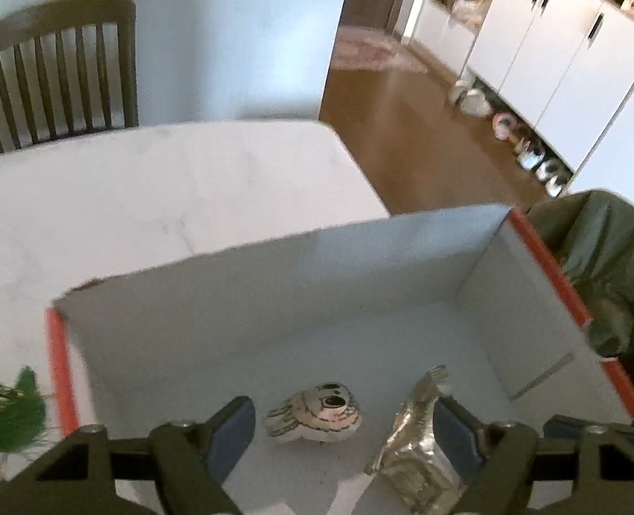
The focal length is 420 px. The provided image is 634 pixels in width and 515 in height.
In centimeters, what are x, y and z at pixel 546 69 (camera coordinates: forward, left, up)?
(146.2, -95.1, 84.3)

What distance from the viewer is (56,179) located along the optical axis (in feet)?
1.184

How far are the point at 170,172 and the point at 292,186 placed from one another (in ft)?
0.403

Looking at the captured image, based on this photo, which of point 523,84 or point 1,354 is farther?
point 523,84

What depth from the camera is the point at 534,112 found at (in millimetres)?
1580

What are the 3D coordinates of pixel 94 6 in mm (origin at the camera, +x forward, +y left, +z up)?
(666, 472, 540)

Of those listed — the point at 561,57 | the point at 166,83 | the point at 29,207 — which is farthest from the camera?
the point at 561,57

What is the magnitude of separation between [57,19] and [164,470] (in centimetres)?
96.4

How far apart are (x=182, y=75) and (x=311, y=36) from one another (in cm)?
35.2

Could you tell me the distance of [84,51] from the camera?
2.409 ft

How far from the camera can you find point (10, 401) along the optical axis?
21.6 centimetres

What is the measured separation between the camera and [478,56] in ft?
5.863

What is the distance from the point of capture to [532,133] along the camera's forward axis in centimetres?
163.9

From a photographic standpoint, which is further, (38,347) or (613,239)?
(613,239)

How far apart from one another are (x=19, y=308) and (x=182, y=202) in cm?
16.8

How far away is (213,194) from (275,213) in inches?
2.52

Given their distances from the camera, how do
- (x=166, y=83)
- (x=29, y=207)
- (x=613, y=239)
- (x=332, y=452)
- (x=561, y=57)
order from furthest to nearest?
1. (x=561, y=57)
2. (x=166, y=83)
3. (x=613, y=239)
4. (x=29, y=207)
5. (x=332, y=452)

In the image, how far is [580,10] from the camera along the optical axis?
48.11 inches

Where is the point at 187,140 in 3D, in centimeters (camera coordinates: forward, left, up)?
(40.7, 13.5, 12.3)

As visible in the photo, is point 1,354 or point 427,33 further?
point 427,33

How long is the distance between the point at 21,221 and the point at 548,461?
42.6 cm

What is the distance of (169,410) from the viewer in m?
0.237

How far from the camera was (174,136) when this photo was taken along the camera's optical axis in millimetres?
410
